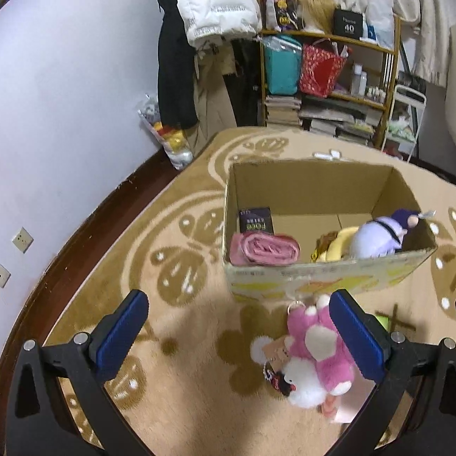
The real width of the rolled pink cloth is roughly 2.6 centimetres.
From the rolled pink cloth at (263,247) to the pink plush toy at (315,347) it is 11.3 centimetres.
As the crow flies, the purple doll at (382,235) to the cardboard box at (329,277) is 7.1 centimetres.
Tip to tip, the rolled pink cloth measures about 5.4 centimetres.
When the pink plush toy and the cardboard box are compared by camera distance, the farther is the cardboard box.
